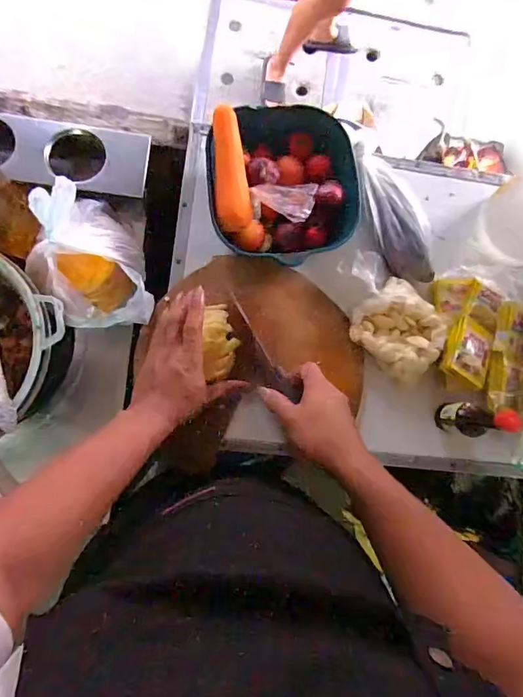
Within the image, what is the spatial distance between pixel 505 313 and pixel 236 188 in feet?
1.453

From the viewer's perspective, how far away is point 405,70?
2.127 m

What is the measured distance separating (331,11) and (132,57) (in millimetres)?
956

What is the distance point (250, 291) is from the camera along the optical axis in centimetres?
64.6

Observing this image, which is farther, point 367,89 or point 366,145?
point 367,89

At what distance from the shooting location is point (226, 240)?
0.619 meters

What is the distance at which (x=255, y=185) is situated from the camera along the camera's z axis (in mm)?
612

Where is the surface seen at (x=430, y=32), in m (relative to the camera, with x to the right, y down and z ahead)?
(0.757, -1.413, 2.005)

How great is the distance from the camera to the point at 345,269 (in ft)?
2.235

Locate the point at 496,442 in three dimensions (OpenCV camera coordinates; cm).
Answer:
(34.3, 13.7, 65.4)

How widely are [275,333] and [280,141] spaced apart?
27.6cm

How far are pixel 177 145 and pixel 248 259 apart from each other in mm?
242

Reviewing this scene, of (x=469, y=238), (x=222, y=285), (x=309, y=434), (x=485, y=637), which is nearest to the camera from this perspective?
(x=485, y=637)

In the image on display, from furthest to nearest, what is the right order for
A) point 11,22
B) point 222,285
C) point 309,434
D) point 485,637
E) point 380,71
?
point 380,71, point 11,22, point 222,285, point 309,434, point 485,637

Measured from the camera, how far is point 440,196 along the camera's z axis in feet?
2.381

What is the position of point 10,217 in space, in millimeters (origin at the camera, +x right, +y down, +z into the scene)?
(-338, -177, 604)

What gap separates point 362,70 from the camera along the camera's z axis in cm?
218.7

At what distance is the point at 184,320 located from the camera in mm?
585

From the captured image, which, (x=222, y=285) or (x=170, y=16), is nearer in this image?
(x=222, y=285)

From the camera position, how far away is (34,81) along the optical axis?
1.947m

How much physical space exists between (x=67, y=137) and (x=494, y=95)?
2.050m

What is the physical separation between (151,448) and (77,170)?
43.1cm

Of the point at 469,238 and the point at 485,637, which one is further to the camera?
the point at 469,238
